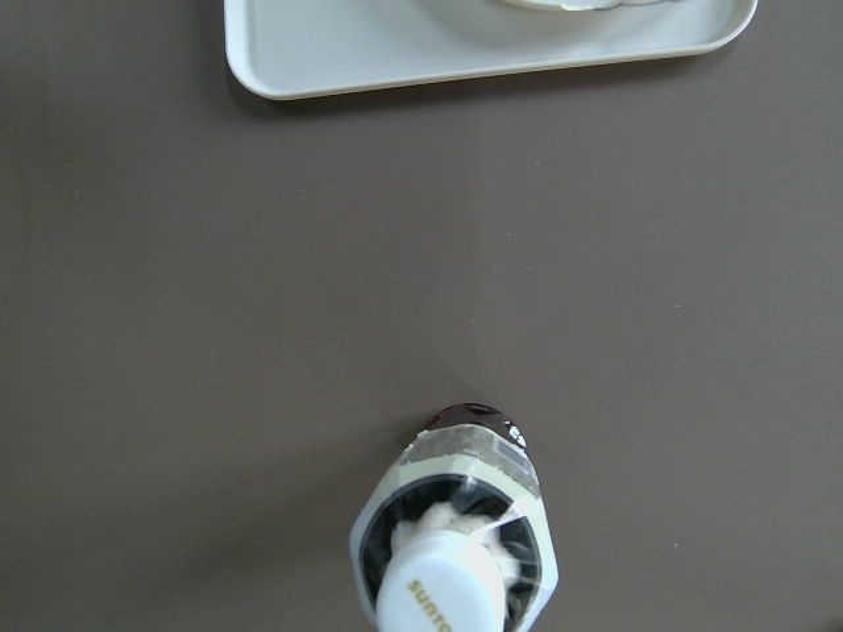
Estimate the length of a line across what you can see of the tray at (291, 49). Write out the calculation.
Real size ≈ 28.2 cm
Edge pixels: (227, 49), (713, 49)
Size in pixels = 713 - 227 = 486 px
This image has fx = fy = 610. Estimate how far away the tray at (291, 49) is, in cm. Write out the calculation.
Depth = focal length * real size / size in pixels = 610 * 28.2 / 486 = 35.4 cm
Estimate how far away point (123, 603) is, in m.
0.365
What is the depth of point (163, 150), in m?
0.380
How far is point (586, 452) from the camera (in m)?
0.342
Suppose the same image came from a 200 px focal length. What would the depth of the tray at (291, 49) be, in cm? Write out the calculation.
Depth = focal length * real size / size in pixels = 200 * 28.2 / 486 = 11.6 cm
